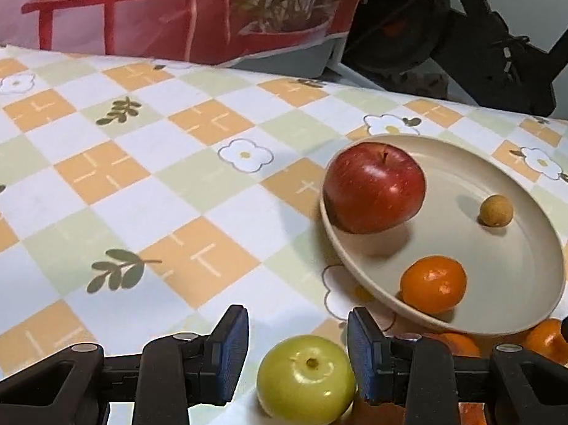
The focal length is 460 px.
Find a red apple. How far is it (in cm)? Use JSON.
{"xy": [374, 185], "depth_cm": 28.3}
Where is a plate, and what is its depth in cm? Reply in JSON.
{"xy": [515, 265], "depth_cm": 33.2}
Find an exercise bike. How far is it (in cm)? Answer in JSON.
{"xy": [405, 21], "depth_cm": 131.2}
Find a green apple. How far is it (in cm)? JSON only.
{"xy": [306, 385], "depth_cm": 19.9}
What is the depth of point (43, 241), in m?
0.27
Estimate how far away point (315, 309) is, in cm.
27.7
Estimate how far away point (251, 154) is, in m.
0.37
